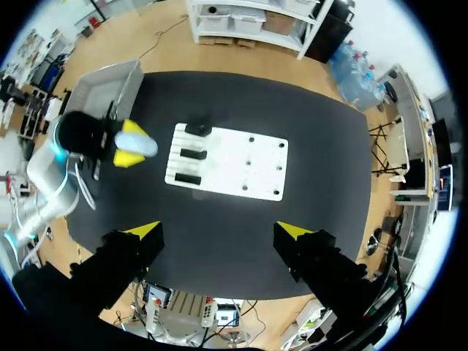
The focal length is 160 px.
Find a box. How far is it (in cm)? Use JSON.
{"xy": [110, 85], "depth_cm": 40.2}
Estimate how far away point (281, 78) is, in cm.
119.5
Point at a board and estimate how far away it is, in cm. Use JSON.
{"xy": [232, 167], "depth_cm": 37.1}
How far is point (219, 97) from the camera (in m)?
0.39
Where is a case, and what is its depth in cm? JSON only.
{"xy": [144, 146], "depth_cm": 16.8}
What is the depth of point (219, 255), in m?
0.36
